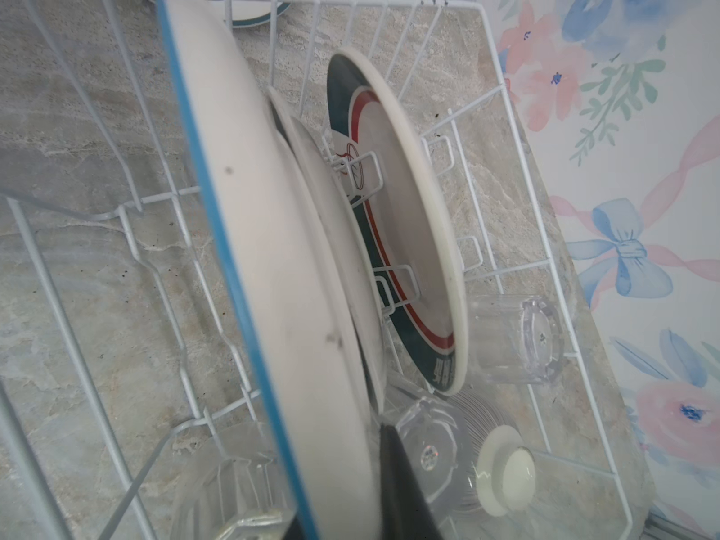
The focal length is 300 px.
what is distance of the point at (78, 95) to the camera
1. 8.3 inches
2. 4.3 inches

1

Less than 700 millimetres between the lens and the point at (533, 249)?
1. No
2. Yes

2

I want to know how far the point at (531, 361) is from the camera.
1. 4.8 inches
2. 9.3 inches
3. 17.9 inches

2

